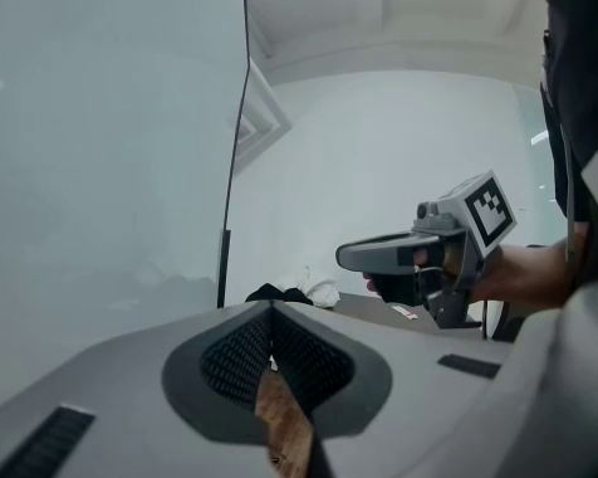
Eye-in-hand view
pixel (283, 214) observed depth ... 1.45m
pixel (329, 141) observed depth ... 1.35m
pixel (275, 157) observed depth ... 1.47m
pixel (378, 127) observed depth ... 1.25m
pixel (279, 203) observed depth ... 1.46m
